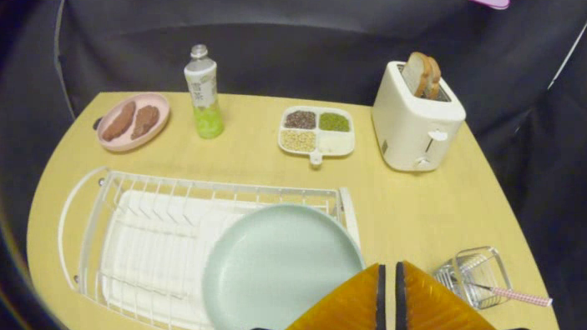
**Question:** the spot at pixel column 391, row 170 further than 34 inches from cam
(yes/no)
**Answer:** no

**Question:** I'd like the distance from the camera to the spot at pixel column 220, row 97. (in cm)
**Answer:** 71.3 centimeters

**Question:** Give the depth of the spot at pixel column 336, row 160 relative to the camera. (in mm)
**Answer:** 539 millimeters

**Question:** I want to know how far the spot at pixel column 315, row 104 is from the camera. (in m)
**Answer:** 0.697 meters

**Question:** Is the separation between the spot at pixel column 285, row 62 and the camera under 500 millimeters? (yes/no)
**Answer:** no

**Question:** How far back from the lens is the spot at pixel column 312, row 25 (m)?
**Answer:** 0.593 meters

